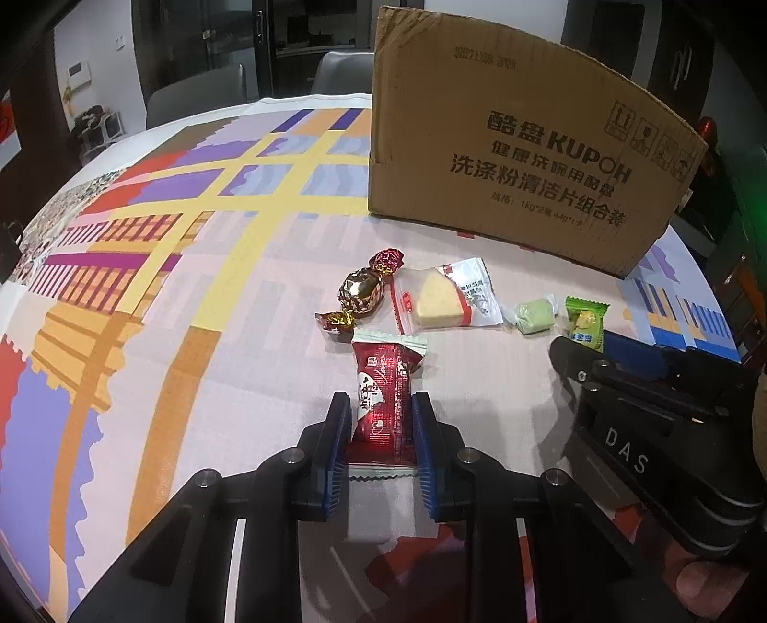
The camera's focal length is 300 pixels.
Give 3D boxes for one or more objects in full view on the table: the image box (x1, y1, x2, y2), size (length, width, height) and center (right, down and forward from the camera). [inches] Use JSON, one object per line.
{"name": "gold wrapped candy", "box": [315, 248, 404, 335], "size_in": [2.4, 0.7, 0.7], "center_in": [-0.4, -0.4, 6.1]}

